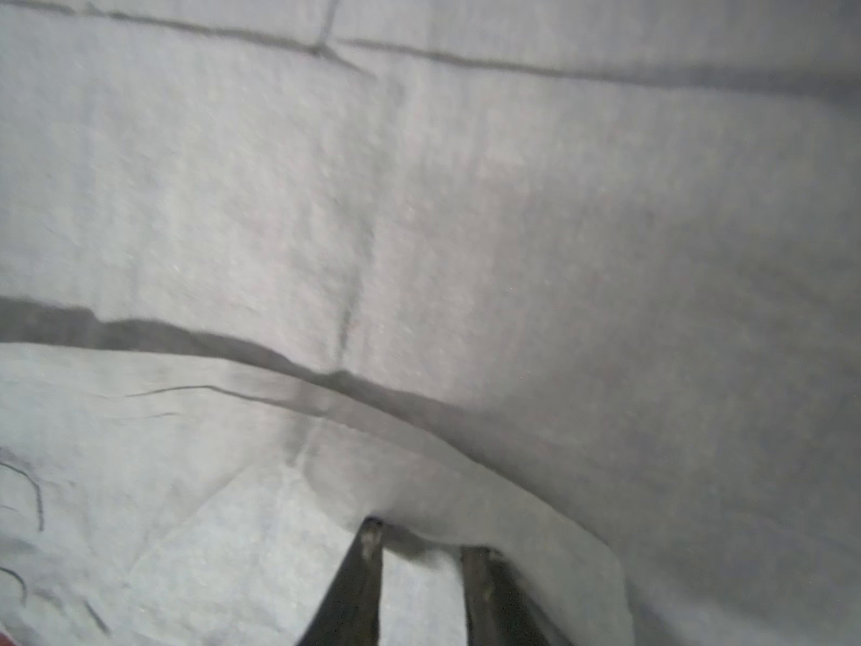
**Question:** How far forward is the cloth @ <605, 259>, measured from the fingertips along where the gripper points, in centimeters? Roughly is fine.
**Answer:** 2cm along the approach axis.

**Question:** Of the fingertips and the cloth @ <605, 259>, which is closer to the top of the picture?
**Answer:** The cloth @ <605, 259> is nearer the top of the picture than the fingertips.

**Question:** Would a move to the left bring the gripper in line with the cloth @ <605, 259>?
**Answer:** no

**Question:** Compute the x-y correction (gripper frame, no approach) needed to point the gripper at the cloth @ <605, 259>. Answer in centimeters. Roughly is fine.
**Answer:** Move 5cm right and 6cm up.

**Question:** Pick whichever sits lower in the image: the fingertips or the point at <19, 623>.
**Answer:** In the image, the point at <19, 623> appears lower than the fingertips.

